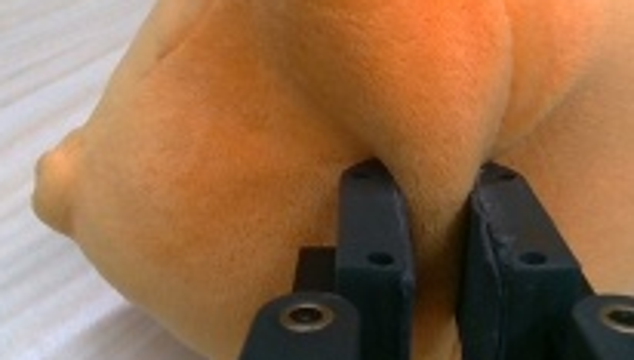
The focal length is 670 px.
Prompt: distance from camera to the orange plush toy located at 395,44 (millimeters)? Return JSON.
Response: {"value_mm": 88}

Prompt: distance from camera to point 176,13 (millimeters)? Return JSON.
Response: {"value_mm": 104}

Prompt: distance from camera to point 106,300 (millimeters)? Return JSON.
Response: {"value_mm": 178}

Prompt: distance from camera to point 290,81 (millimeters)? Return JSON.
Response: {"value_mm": 96}

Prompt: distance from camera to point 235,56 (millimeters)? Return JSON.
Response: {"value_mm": 98}

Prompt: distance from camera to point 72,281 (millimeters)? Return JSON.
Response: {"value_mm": 180}

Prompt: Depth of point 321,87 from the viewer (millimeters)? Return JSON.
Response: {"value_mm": 93}

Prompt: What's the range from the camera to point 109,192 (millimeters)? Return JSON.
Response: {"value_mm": 112}

